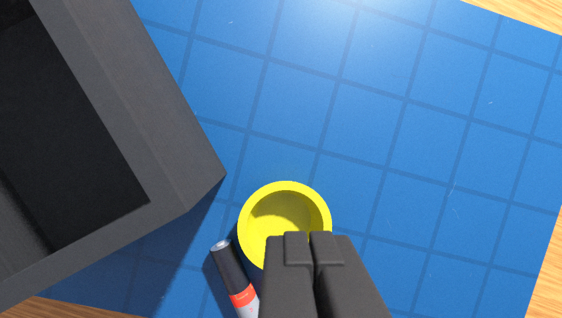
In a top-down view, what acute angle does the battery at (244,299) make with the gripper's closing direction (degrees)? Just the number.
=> 69
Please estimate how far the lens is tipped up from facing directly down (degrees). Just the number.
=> 6
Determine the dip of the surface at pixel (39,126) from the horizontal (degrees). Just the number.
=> 0
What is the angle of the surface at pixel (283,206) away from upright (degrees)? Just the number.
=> 90
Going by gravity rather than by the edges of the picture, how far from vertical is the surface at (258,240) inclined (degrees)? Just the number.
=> 24
